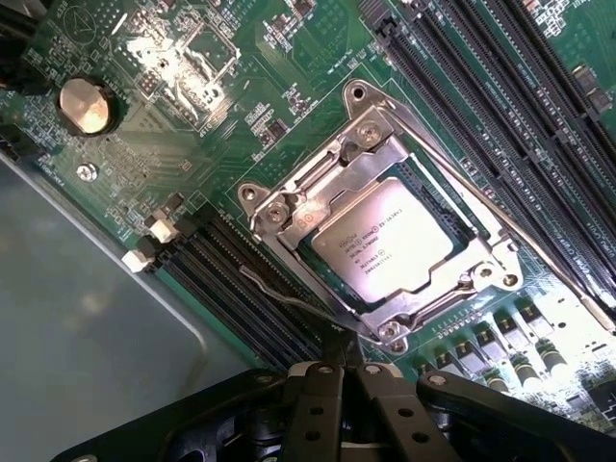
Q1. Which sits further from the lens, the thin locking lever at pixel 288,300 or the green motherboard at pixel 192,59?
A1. The farther one is the thin locking lever.

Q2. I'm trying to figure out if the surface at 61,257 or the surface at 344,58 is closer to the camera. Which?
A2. The surface at 344,58, by the look of it.

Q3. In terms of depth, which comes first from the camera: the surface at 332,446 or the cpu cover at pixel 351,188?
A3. The surface at 332,446 is nearer the lens.

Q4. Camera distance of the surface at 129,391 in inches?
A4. The camera is 5.3 inches from the surface at 129,391.

